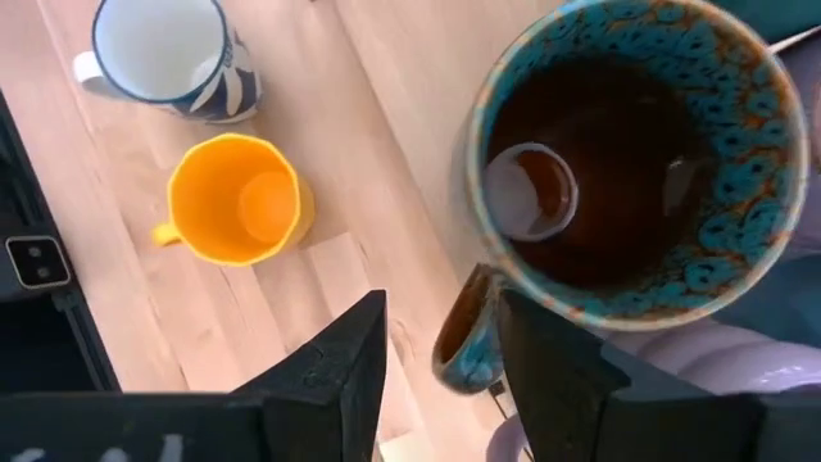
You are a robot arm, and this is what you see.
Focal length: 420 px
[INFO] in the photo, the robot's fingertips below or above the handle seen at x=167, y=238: below
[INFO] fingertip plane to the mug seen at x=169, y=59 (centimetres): 20.4
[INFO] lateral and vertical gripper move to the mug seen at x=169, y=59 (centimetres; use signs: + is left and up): [+17.0, +6.9]
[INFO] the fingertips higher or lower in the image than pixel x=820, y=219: lower
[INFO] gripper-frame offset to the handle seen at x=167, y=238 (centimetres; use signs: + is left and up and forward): [+18.2, -5.0, +17.8]
